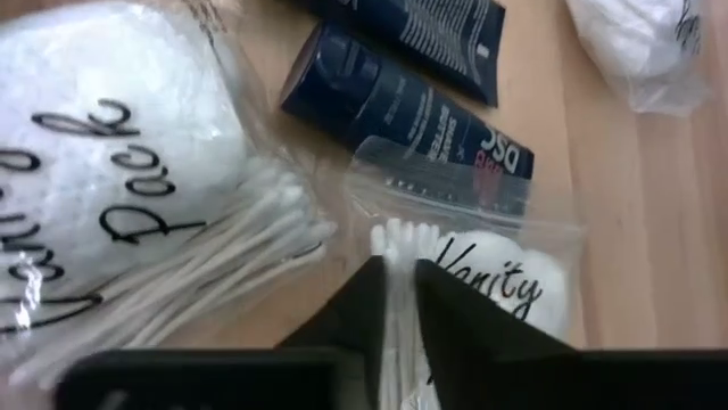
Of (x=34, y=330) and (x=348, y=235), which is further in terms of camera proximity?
(x=348, y=235)

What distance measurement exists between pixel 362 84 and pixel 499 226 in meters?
0.077

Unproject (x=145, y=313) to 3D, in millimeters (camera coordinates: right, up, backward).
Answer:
(-53, -25, -86)

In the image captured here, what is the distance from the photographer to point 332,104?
0.104m

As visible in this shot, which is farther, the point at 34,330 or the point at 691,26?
the point at 691,26

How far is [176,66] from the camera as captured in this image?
8.5 cm

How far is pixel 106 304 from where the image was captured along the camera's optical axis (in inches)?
3.23

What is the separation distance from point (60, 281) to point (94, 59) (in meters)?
0.048

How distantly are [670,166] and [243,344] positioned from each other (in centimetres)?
22.3

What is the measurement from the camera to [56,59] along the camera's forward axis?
77mm

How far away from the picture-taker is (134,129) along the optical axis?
0.259ft

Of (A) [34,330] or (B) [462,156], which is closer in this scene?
(A) [34,330]

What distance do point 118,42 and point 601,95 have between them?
19.5cm

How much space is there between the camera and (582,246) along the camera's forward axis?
16.5cm

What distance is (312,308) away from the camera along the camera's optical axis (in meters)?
0.118

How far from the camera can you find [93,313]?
0.081 m

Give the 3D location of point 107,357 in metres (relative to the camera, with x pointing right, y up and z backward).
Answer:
(-0.025, -0.014, -0.035)
